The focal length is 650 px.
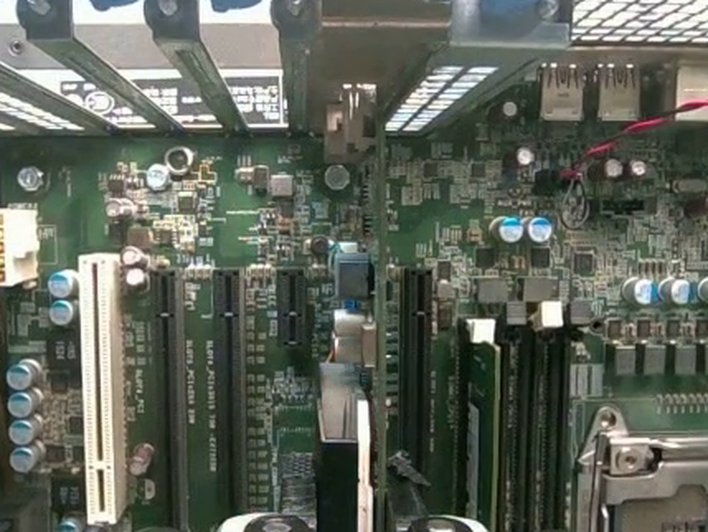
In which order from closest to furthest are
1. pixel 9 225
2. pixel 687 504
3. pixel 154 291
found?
1. pixel 9 225
2. pixel 154 291
3. pixel 687 504

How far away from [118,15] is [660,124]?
0.540 feet

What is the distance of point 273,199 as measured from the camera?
21.3cm

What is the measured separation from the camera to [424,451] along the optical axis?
0.715 feet

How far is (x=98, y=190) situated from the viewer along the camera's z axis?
20.8cm

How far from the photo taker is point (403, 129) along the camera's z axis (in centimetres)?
20.0

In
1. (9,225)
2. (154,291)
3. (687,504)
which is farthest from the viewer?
(687,504)

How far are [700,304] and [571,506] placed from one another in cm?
8.2

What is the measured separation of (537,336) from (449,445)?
0.154ft

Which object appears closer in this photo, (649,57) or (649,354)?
(649,57)

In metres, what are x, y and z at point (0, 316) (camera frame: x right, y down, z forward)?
(-0.115, 0.016, 0.204)

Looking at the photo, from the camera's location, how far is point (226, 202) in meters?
0.212

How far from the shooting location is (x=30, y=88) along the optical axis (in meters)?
0.141

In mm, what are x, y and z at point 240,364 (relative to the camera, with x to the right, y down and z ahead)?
(-38, 32, 212)

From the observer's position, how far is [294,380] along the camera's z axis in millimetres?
217

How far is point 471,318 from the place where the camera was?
220mm

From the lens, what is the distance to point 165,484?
0.213 metres

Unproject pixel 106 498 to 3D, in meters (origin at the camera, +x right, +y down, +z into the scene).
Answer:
(-0.078, 0.073, 0.200)

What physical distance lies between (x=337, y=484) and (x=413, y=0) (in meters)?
0.088

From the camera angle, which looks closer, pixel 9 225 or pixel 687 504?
pixel 9 225

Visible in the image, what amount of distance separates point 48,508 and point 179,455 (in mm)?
46

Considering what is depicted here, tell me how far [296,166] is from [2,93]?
0.305 ft
